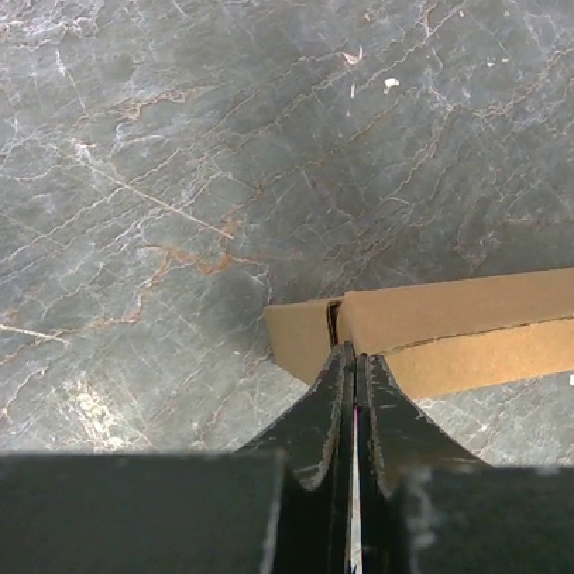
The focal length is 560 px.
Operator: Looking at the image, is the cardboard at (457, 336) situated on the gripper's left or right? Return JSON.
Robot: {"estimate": "right"}
